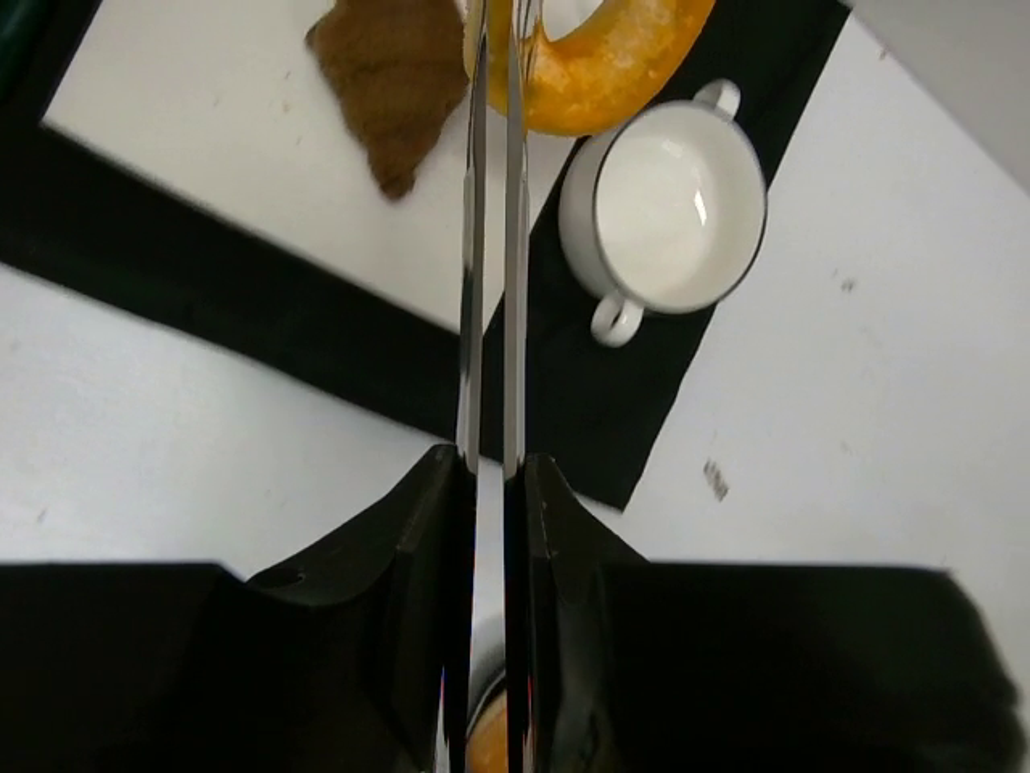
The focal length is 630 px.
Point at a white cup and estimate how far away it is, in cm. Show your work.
Pixel: (663, 194)
Endpoints: (565, 254), (762, 175)
Apparent span = √((762 - 565)² + (254 - 175)²) = 212 px
Actual span ≈ 11.4 cm
Depth = focal length × actual span / apparent span = 630 × 11.4 / 212 = 33.9 cm
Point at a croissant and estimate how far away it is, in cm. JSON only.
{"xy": [388, 55], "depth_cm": 26.7}
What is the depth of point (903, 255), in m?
0.456
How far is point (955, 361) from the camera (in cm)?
49.3
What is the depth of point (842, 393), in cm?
45.8
